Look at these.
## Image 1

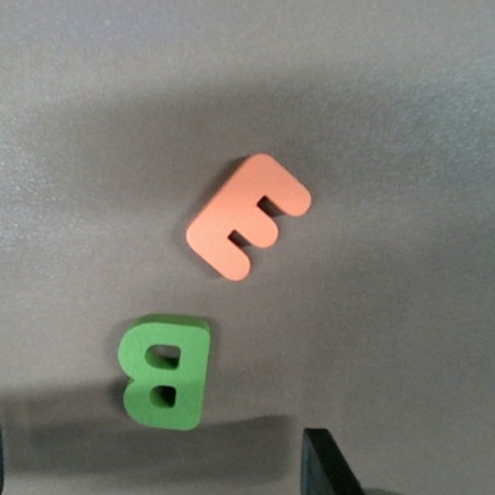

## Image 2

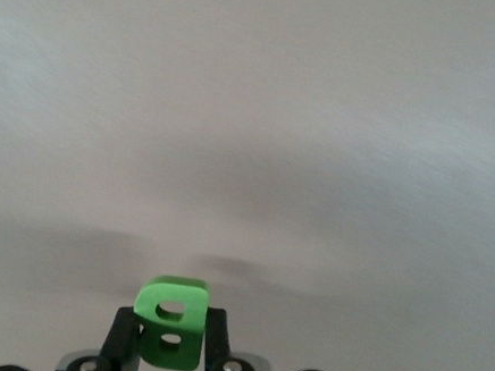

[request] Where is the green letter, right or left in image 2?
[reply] left
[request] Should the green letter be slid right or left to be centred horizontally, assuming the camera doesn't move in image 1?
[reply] right
